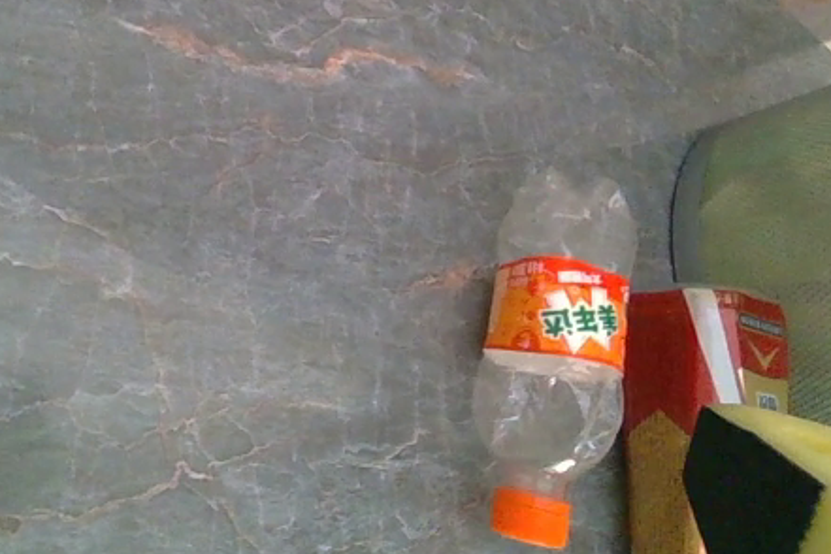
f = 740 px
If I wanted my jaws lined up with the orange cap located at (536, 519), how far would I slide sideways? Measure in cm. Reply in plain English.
Best guess: 8.6cm right.
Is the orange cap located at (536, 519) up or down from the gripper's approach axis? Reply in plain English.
Go down.
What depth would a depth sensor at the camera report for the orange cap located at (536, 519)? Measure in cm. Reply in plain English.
29.1cm or so.
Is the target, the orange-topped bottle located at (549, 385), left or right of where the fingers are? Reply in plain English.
For the orange-topped bottle located at (549, 385), it's right.
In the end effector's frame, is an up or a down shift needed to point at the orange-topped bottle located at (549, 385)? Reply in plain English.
It's down in the gripper's frame.
